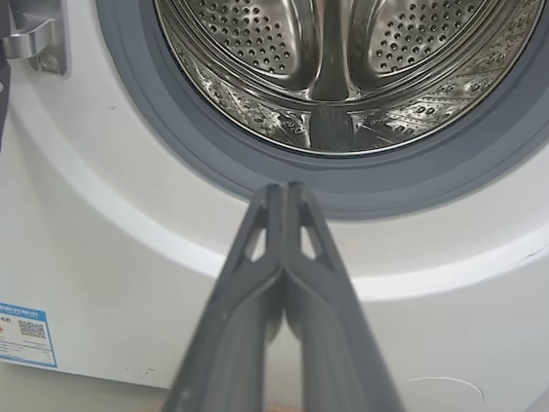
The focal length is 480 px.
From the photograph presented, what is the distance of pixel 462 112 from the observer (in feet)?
1.353

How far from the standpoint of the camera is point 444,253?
427mm

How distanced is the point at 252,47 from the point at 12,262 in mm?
453

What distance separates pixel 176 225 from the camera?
43.3 cm

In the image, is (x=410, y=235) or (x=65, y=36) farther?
(x=410, y=235)

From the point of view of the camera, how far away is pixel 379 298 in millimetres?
444

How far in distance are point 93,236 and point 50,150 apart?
0.086m

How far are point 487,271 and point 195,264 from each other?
0.258 meters

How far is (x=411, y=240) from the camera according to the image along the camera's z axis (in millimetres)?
422

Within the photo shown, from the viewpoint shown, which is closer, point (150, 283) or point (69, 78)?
point (69, 78)

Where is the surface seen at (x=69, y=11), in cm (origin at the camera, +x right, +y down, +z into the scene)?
(-14.0, -13.2, 31.9)

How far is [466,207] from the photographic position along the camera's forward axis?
1.299 ft

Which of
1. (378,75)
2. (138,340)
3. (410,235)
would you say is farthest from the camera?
(378,75)

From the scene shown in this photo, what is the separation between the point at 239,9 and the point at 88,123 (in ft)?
1.321

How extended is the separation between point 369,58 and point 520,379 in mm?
480

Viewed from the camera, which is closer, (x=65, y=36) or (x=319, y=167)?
(x=65, y=36)

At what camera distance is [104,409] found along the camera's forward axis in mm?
582

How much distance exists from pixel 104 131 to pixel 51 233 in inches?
4.44

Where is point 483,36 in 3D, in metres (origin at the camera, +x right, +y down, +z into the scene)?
(0.302, -0.245, 0.663)

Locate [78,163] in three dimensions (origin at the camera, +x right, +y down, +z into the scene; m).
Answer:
(-0.160, -0.035, 0.394)

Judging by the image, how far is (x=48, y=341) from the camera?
1.769 ft

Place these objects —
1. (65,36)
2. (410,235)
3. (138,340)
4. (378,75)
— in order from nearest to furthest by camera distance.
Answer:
(65,36), (410,235), (138,340), (378,75)

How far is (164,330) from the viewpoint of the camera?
0.504 metres
